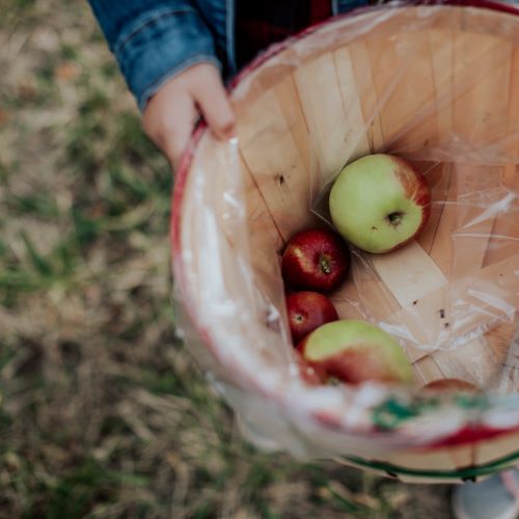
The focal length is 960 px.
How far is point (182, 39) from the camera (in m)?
0.85
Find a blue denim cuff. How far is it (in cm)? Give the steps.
Position in the image: (162, 49)
Opposite edges: (123, 74), (202, 22)
Size in the image = √((202 - 123)² + (74 - 22)²) = 95 px
True size ≈ 8.5 cm
Depth = focal length · true size / size in the image = 960 · 8.5 / 95 = 85.9 cm
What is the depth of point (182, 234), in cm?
70.1
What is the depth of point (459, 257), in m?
0.88
